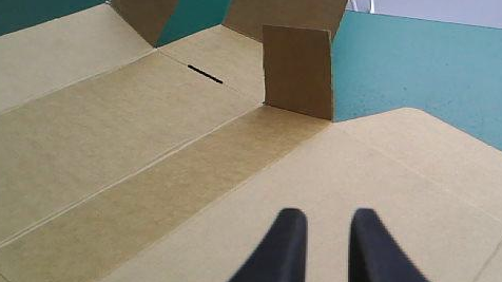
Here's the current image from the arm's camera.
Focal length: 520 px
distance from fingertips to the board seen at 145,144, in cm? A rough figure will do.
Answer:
approx. 39 cm
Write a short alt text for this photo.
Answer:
A flattened piece of brown cardboard with folded flaps lies on a teal surface, with two dark gripper fingers at the bottom edge.
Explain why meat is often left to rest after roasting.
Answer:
Resting lets the juices settle back through the meat, so less runs out when it is carved.
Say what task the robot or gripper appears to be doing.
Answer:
It seems to be folding or handling an unfolded cardboard box, though the exact step isn't clear.
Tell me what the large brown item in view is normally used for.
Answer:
Cardboard like this is normally folded into a box for packing, storing or shipping things.
